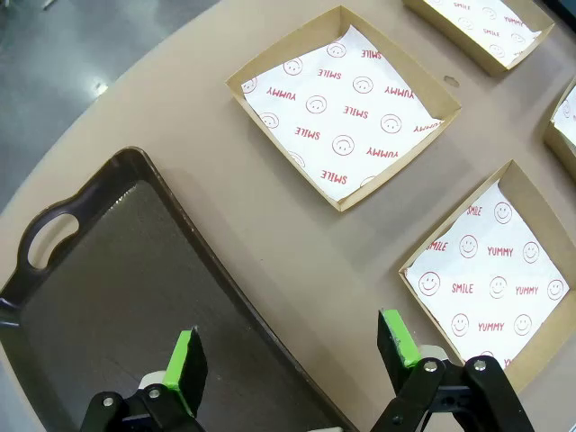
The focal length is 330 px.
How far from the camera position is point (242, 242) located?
0.829 ft

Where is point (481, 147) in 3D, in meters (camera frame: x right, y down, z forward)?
(0.167, -0.063, 0.241)

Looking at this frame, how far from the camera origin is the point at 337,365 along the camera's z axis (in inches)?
9.00

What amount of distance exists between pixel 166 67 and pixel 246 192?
0.544 ft

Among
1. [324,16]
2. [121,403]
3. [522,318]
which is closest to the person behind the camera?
[121,403]

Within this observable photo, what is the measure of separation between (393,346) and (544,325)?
21.8 cm

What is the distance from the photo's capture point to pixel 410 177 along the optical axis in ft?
0.802

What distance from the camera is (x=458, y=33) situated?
239 millimetres

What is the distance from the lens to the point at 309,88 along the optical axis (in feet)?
0.872

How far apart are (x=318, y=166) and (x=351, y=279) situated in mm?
92

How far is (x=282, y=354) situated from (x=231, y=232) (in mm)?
102

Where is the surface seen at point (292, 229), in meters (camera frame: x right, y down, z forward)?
(0.004, 0.007, 0.249)

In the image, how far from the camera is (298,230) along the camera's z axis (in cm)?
24.9

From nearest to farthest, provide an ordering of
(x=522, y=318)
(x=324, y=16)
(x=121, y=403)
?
(x=121, y=403)
(x=522, y=318)
(x=324, y=16)

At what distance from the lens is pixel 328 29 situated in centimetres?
26.4

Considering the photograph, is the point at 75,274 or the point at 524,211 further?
the point at 75,274

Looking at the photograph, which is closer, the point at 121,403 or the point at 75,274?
the point at 121,403

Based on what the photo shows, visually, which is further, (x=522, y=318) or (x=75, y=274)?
(x=75, y=274)

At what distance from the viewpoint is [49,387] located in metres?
0.251

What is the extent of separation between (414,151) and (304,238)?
11.2 centimetres

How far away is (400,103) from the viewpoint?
255mm

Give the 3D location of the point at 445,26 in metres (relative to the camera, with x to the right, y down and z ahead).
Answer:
(0.152, -0.186, 0.247)

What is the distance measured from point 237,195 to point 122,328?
15.5 centimetres
